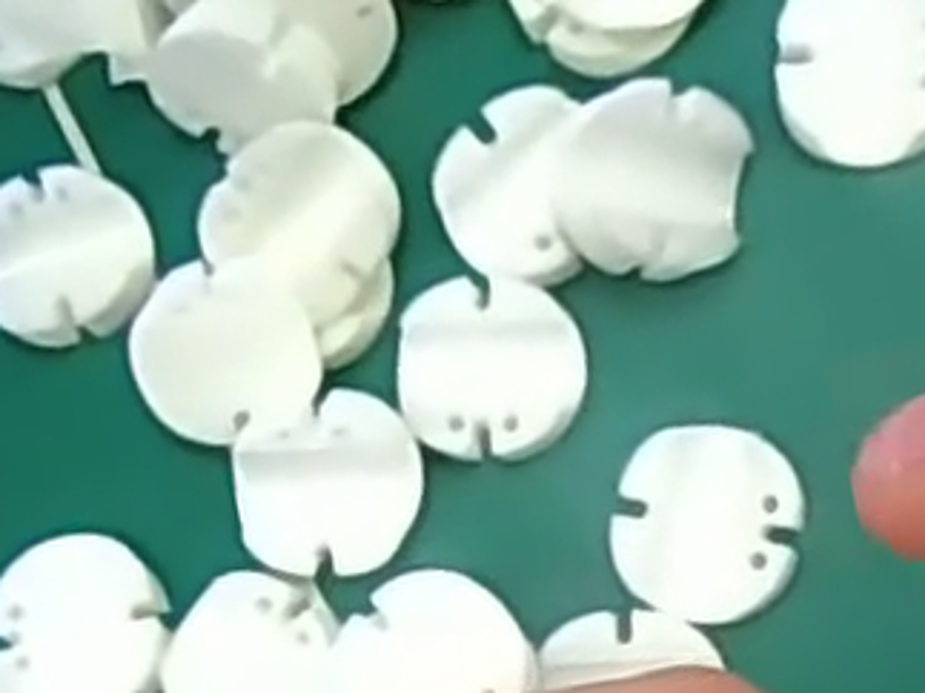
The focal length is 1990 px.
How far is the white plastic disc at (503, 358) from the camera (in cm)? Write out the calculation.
Edge pixels: (396, 369), (588, 369)
Actual size ≈ 2.8 cm
Size in the image = 588 - 396 = 192 px
Distance from the camera = focal length * actual size / size in the image = 1990 * 2.8 / 192 = 29.0 cm
